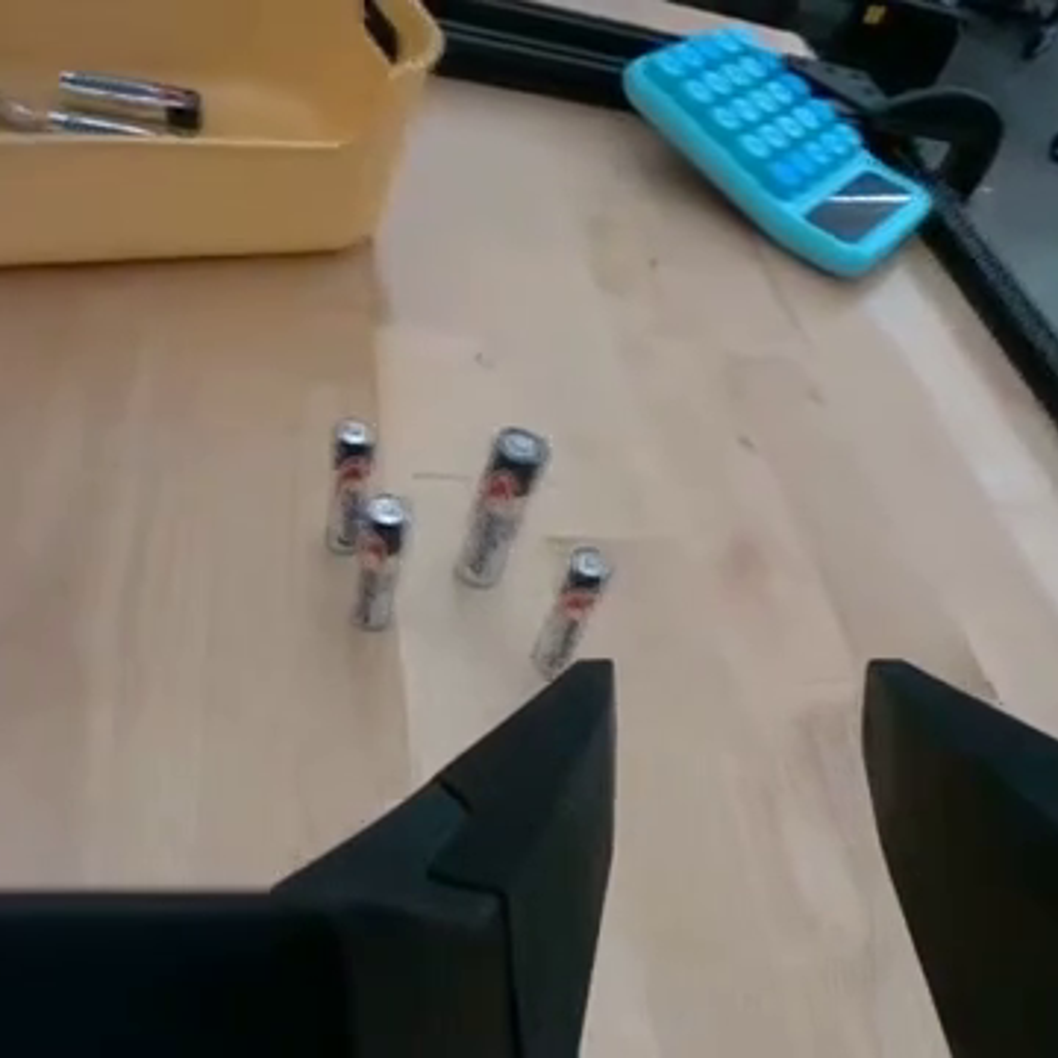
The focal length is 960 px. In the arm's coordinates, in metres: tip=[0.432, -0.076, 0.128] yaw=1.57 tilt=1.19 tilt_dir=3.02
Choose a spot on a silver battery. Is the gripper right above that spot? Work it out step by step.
Silver battery: at (389, 518)
Going straight down, the gripper lands: below the image
Offset right in the image ~ -0.052 m
Offset up in the image ~ 0.098 m
Image right, in the arm's axes = (cos(yaw), sin(yaw)) = (cos(1.57), sin(1.57)) = (0.001, 1.000)
Image up, in the arm's axes = (-sin(yaw), cos(yaw)) = (-1.000, 0.001)
Move = offset right * image right + offset up * image up = -0.052 * (0.001, 1.000) + 0.098 * (-1.000, 0.001) = (-0.098, -0.052) m
Goal = tip + move = (0.432, -0.076) + (-0.098, -0.052) = (0.334, -0.128) m
Distance to move = sqrt((-0.098)**2 + (-0.052)**2) = 0.111 m
Lined up (within 0.02 m)? 0.111 >= 0.02, so no
